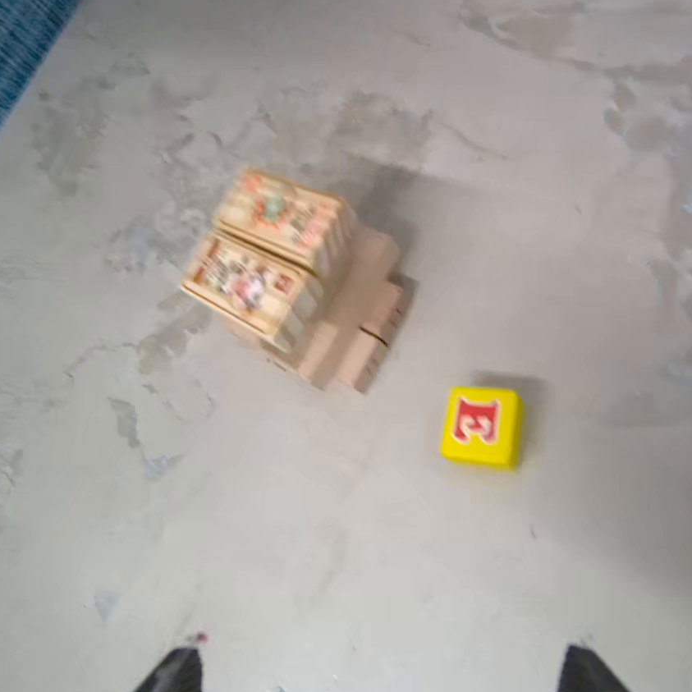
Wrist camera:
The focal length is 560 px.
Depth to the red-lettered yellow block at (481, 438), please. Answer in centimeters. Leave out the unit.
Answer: 22.4
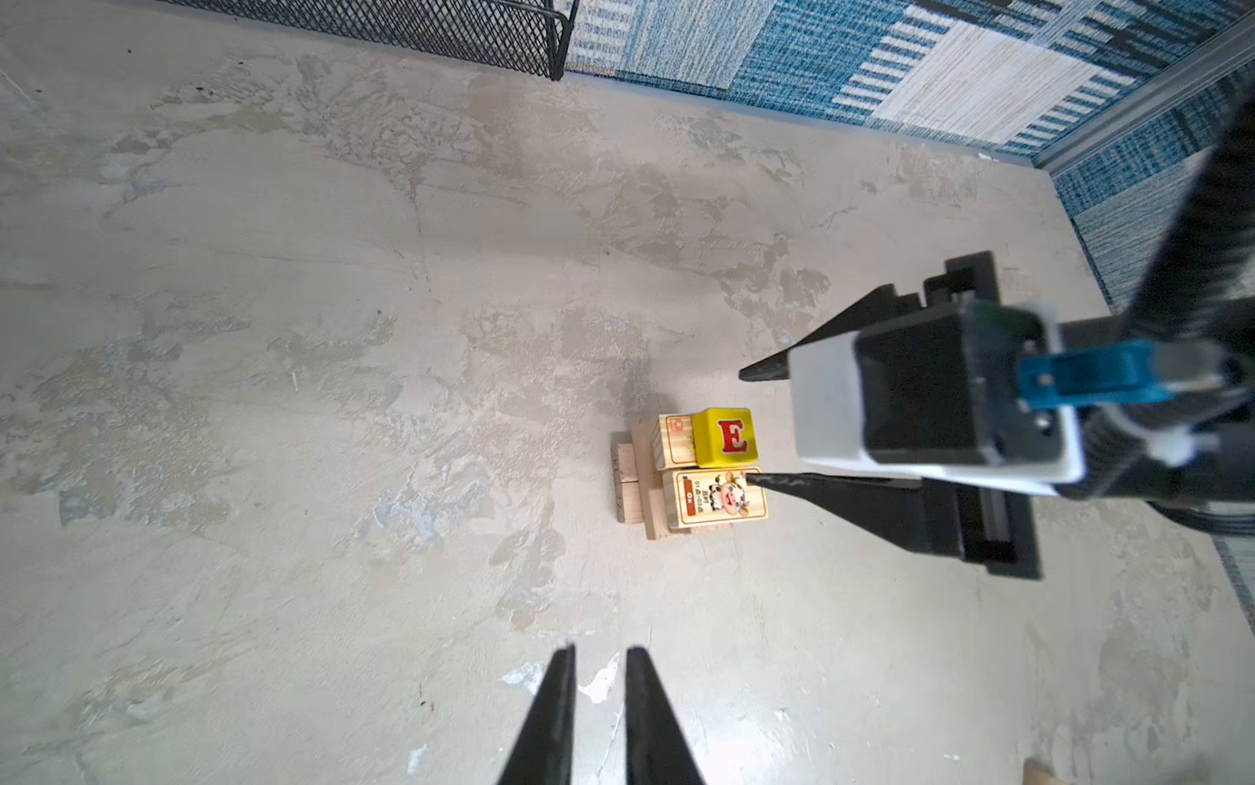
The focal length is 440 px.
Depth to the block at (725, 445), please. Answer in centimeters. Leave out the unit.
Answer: 24.2
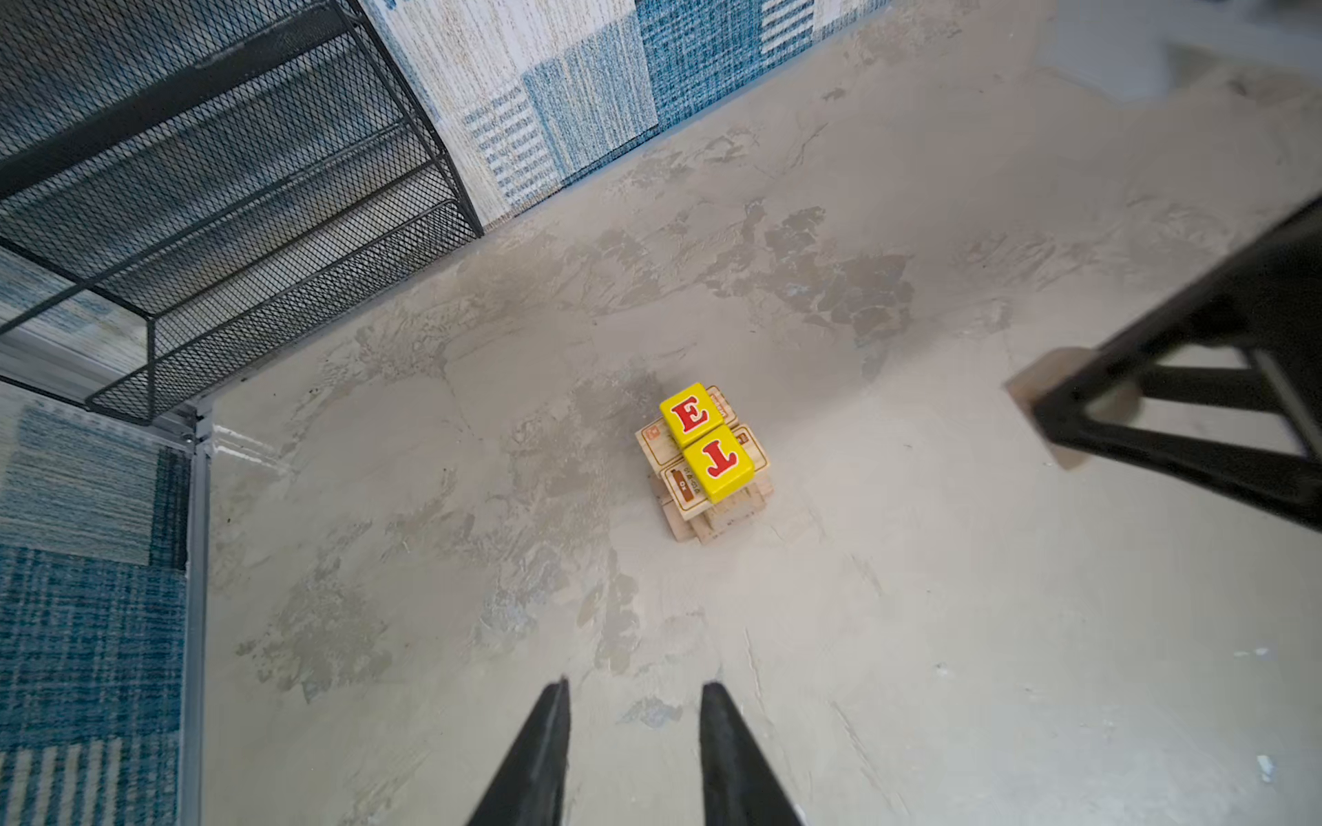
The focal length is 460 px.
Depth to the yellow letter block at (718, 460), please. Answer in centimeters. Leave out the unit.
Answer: 25.5
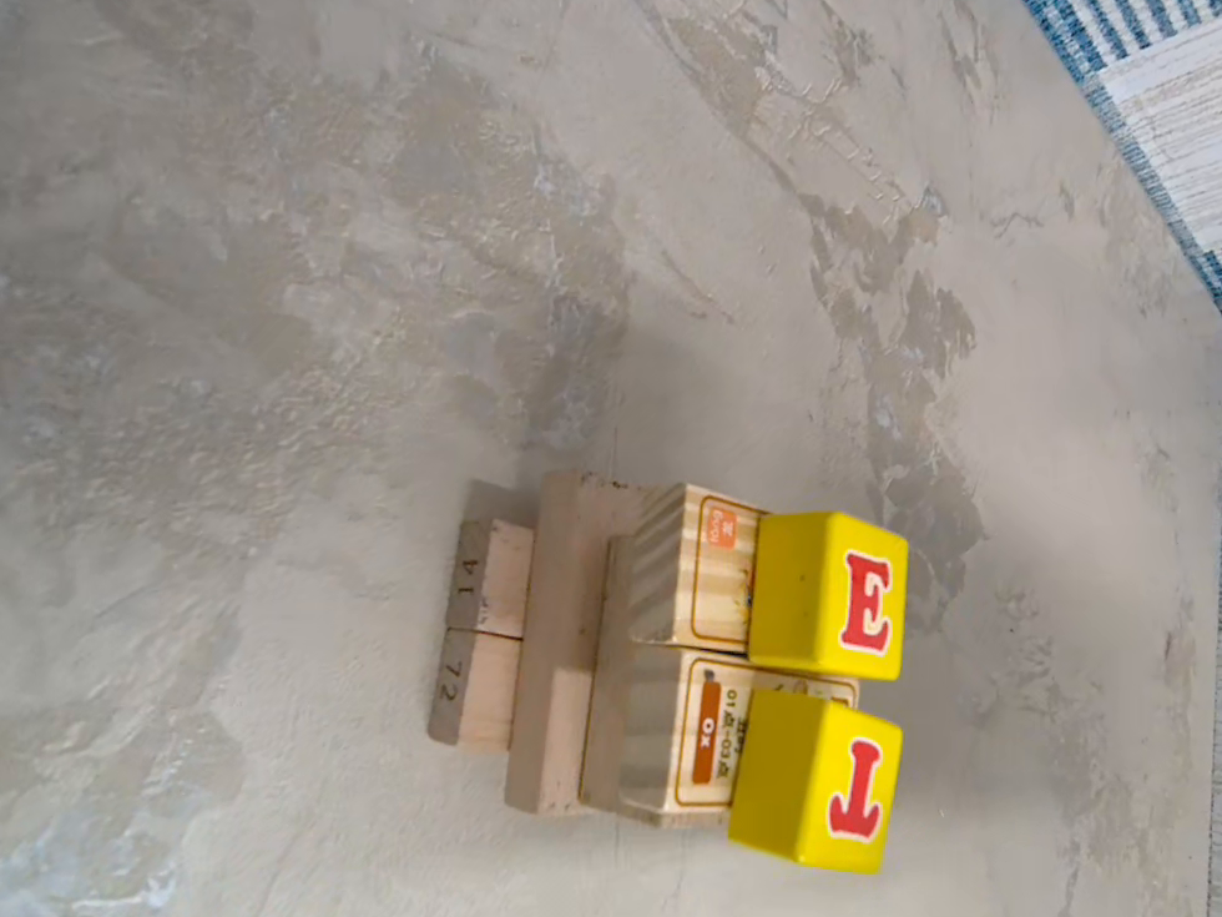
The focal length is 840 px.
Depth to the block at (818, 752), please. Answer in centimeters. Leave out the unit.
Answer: 15.8
